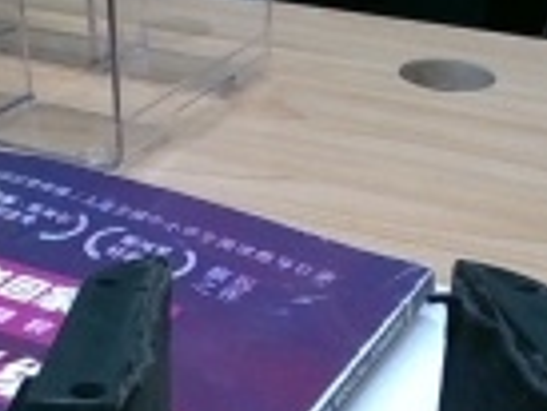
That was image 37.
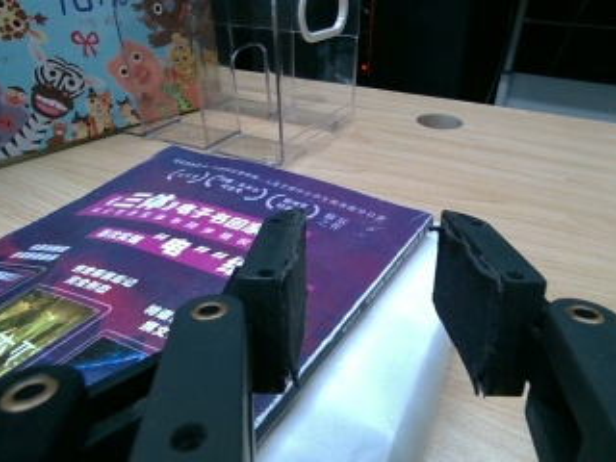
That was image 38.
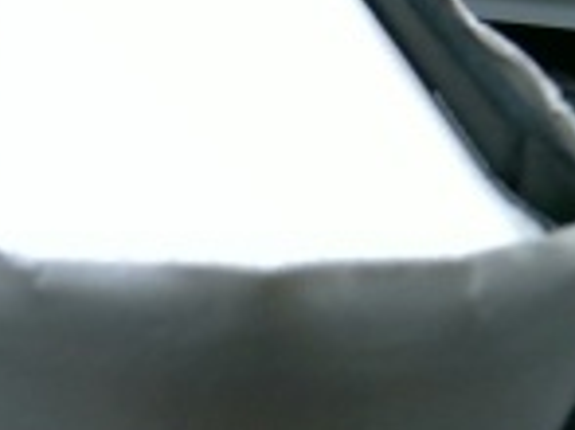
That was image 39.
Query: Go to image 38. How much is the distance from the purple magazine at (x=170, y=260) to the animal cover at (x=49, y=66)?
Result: Measured in 3D, the distance from the purple magazine at (x=170, y=260) to the animal cover at (x=49, y=66) is 305 millimetres.
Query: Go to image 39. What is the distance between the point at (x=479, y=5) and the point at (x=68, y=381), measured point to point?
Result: The vector from the point at (x=479, y=5) to the point at (x=68, y=381) has a length of 1835 millimetres.
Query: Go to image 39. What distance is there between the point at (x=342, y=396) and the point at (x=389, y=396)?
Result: The point at (x=342, y=396) and the point at (x=389, y=396) are 3 millimetres apart.
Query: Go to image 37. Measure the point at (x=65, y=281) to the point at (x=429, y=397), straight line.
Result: The segment joining the point at (x=65, y=281) and the point at (x=429, y=397) has a length of 84 millimetres.
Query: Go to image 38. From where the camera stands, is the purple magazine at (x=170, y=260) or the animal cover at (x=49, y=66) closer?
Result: In the comparison between the purple magazine at (x=170, y=260) and the animal cover at (x=49, y=66), the closer to the camera is the purple magazine.
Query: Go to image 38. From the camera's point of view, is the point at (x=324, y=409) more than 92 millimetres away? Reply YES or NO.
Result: YES
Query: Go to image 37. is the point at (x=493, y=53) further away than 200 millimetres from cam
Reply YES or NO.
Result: YES
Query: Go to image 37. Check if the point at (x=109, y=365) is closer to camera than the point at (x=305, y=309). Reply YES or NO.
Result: YES
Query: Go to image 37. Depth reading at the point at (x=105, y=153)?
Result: Relative to the camera, the point at (x=105, y=153) sits at a depth of 362 millimetres.
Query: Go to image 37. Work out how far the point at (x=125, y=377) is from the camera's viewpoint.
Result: The camera depth at the point at (x=125, y=377) is 77 millimetres.
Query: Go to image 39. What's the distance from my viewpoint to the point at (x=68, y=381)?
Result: From the look of it, the point at (x=68, y=381) is 51 millimetres from the camera.
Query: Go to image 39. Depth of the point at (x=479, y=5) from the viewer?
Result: The point at (x=479, y=5) lies at roughly 1797 millimetres from the camera.
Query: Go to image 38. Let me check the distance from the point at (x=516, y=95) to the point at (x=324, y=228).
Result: A string stretched from the point at (x=516, y=95) to the point at (x=324, y=228) would measure 1826 millimetres.
